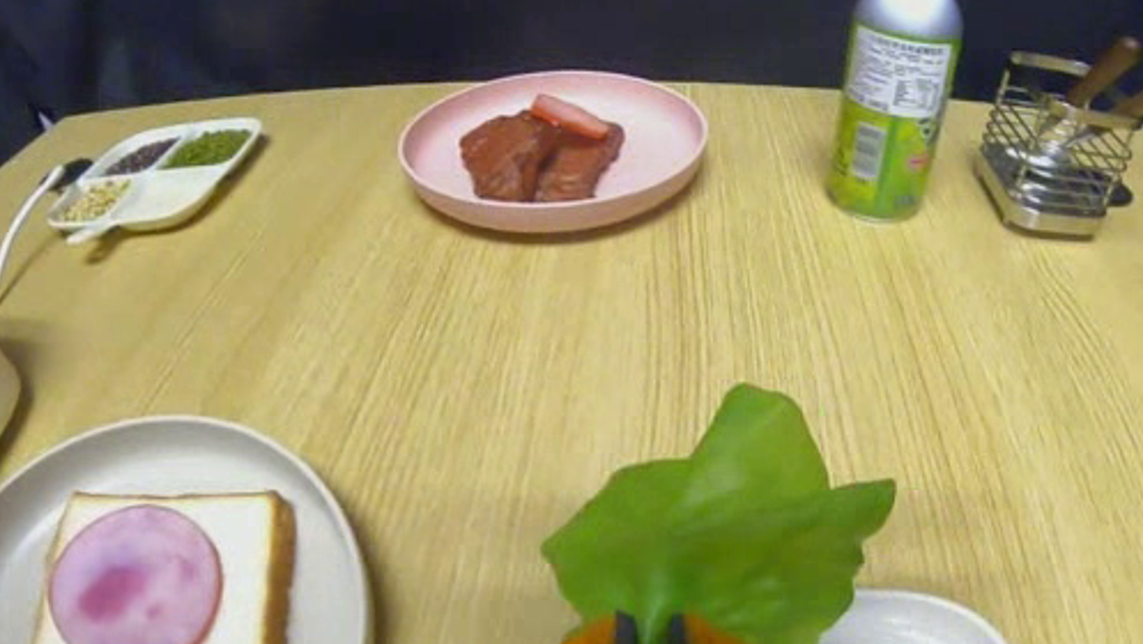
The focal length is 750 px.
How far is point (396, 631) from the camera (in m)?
0.239
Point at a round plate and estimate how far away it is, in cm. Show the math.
Location: (661, 123)
Endpoints: (399, 152), (702, 152)
Size in the image = 702 − 399 = 303 px
Real size ≈ 21.2 cm
Depth = focal length × real size / size in the image = 750 × 21.2 / 303 = 52.5 cm
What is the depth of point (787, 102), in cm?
62.8
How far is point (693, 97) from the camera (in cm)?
62.9
